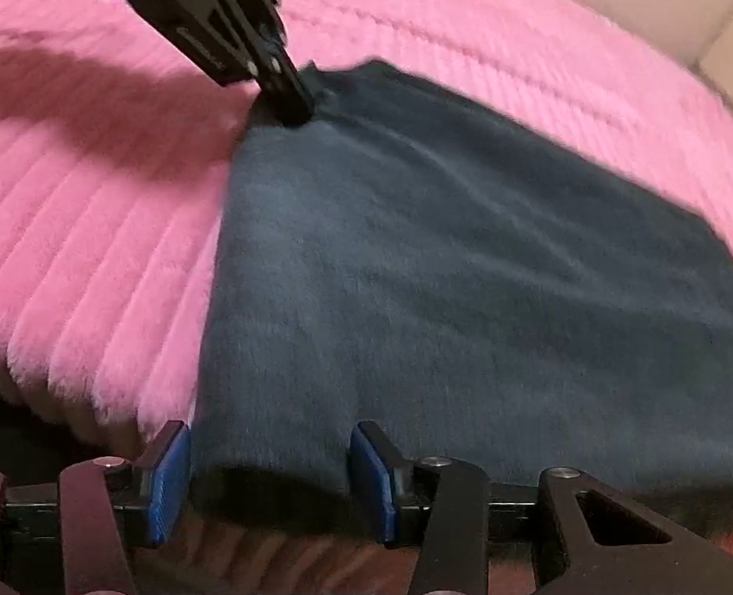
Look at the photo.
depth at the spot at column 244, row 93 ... 11.7 in
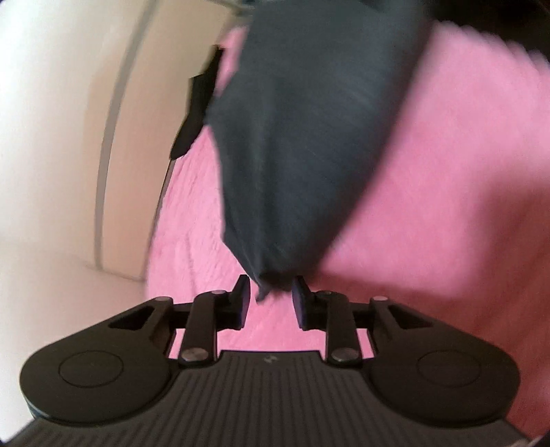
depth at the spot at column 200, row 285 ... 17.3 in
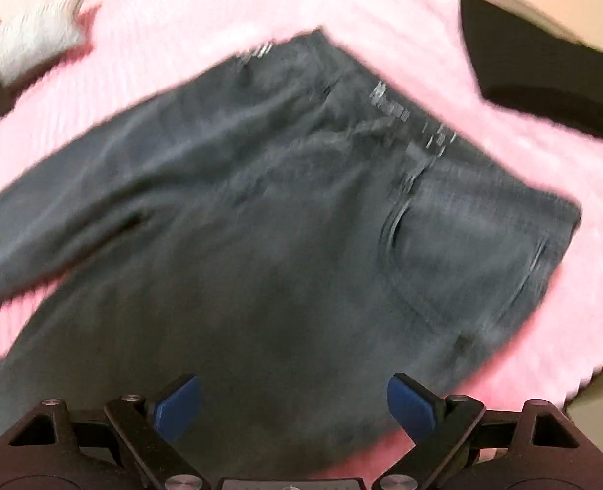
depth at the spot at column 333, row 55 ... 14.9 in
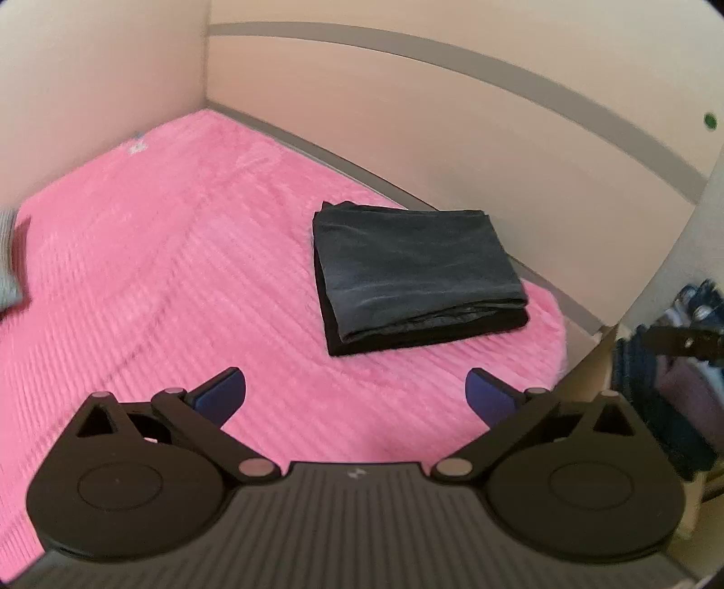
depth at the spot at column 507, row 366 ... 20.0 in
